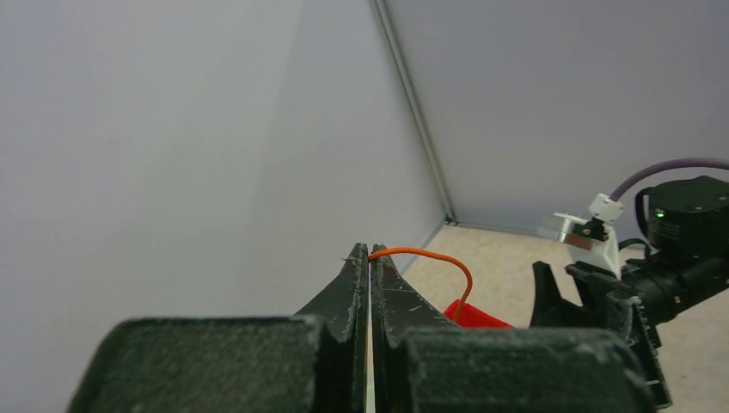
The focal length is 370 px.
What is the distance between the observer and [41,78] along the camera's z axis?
0.501 metres

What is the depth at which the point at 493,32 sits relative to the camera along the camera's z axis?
2.630ft

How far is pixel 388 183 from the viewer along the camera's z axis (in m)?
1.016

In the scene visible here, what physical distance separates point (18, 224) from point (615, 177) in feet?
3.538

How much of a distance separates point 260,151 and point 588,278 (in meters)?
0.607

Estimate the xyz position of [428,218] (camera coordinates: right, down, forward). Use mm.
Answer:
(181, 39, 1161)

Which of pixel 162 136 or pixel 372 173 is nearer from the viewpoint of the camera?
pixel 162 136

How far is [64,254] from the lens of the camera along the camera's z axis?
538 mm

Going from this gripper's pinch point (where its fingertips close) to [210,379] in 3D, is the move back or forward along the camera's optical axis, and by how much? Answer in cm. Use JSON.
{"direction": "back", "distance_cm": 11.4}

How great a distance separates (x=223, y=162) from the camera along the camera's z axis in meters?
0.690

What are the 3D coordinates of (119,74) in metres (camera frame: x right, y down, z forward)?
(-0.384, -0.202, 0.561)

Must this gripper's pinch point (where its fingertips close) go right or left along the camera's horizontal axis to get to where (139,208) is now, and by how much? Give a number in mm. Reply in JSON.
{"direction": "left", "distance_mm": 376}

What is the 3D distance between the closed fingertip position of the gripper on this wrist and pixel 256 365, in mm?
108

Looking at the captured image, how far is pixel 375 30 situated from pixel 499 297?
2.335ft

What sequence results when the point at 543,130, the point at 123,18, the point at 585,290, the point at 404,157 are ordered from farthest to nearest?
the point at 404,157 → the point at 543,130 → the point at 123,18 → the point at 585,290

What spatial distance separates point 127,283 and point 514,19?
2.874ft

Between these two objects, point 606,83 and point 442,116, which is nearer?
point 606,83

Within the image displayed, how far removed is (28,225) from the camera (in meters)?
0.508

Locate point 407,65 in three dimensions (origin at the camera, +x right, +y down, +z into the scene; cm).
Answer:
(9.8, -37.7, 99.3)

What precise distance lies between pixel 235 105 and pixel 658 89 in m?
0.785

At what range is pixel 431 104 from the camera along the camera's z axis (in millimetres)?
1015

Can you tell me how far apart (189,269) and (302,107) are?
0.394 m

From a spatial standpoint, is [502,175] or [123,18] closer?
[123,18]

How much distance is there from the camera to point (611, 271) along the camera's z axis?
335 mm

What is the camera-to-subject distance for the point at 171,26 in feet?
1.983

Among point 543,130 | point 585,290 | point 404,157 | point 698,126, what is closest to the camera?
point 585,290

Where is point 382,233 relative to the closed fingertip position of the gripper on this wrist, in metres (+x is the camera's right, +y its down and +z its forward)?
(0.034, 0.055, 0.868)
